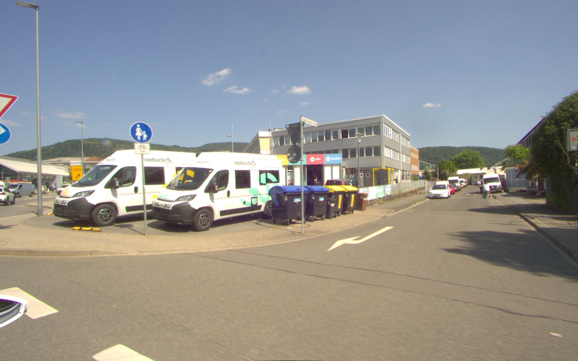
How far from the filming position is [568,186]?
45.2 feet

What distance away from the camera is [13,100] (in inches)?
323

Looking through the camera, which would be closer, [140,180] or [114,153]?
[140,180]

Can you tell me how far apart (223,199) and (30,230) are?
579 centimetres

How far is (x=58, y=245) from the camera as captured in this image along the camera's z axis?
7.05 meters

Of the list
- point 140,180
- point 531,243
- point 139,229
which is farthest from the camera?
point 140,180

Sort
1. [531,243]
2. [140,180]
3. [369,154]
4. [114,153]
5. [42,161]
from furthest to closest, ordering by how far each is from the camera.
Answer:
[369,154] > [42,161] > [114,153] > [140,180] > [531,243]

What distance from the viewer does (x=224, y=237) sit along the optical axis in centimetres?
876

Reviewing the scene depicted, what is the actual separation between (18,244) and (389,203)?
21671 mm

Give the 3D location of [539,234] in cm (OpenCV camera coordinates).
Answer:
(765, 144, 905)

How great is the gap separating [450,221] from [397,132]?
1851 inches

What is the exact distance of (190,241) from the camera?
26.5 ft

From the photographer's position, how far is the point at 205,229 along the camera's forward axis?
9751 mm

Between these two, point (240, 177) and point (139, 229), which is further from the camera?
point (240, 177)

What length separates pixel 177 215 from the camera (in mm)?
9187

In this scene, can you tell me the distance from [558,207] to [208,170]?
17433 mm

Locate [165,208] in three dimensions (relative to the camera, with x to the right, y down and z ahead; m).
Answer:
(-3.97, 0.68, 9.44)

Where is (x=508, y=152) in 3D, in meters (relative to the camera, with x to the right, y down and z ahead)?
(31.48, -4.63, 42.44)

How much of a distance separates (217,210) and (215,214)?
0.48 feet

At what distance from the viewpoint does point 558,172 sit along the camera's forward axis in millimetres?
14891

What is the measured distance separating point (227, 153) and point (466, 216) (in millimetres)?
11475

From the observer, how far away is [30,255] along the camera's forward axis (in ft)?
21.6

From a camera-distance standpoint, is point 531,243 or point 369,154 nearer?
point 531,243
